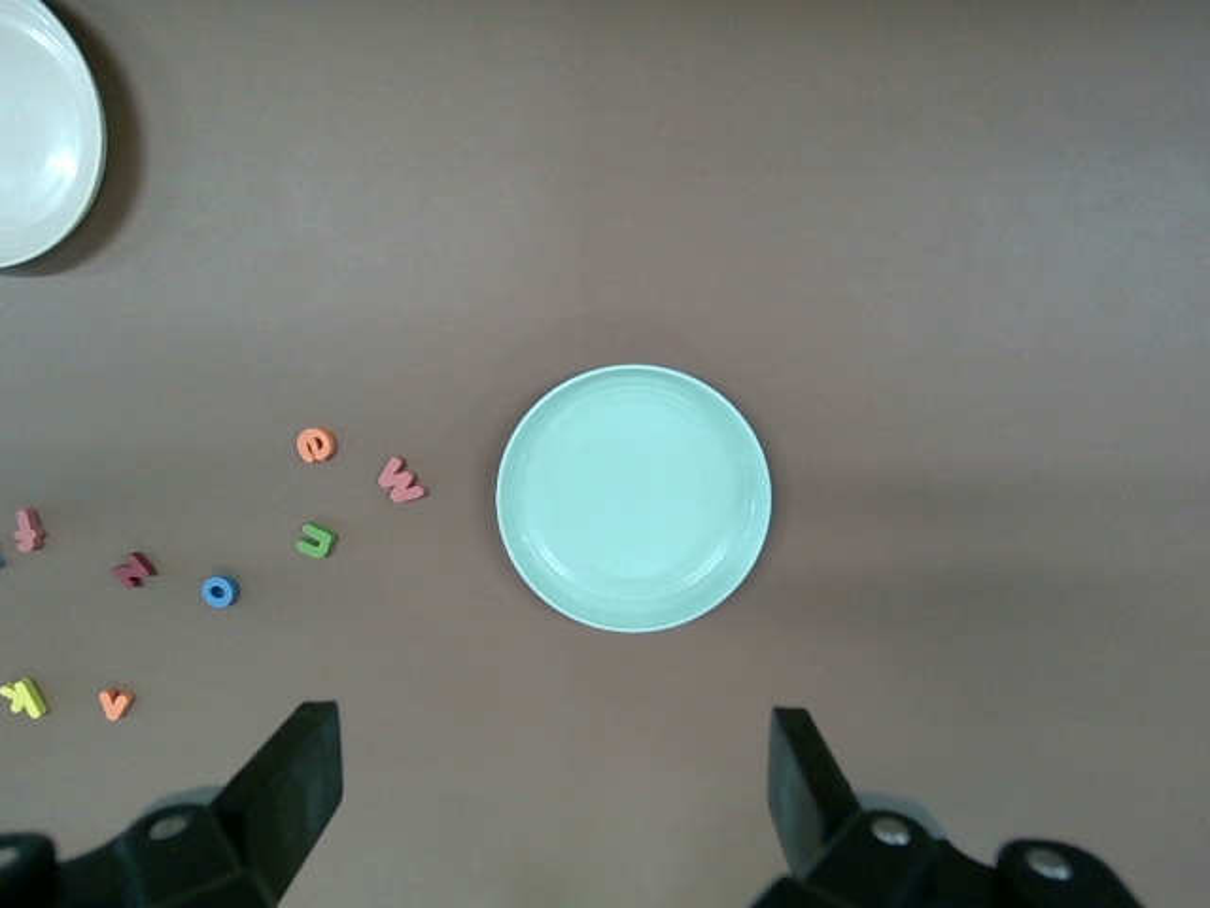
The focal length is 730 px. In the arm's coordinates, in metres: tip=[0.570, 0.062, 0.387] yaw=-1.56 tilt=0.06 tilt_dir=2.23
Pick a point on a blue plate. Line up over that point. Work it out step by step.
Blue plate: pixel (632, 487)
Spot straight below the gripper: (613, 459)
Gap right in the picture ≈ 0.014 m
Gap up in the picture ≈ -0.021 m
Picture right, in the arm's axes = (cos(yaw), sin(yaw)) = (cos(-1.56), sin(-1.56)) = (0.011, -1.000)
Picture up, in the arm's axes = (-sin(yaw), cos(yaw)) = (1.000, 0.011)
Move = gap right * picture right + gap up * picture up = 0.014 * (0.011, -1.000) + (-0.021) * (1.000, 0.011) = (-0.021, -0.014) m
New position = tip + move = (0.570, 0.062) + (-0.021, -0.014) = (0.549, 0.048) m
Distance to move = sqrt((-0.021)^2 + (-0.014)^2) = 0.025 m
Lined up before moving (within 0.02 m)? 0.025 >= 0.02, so no
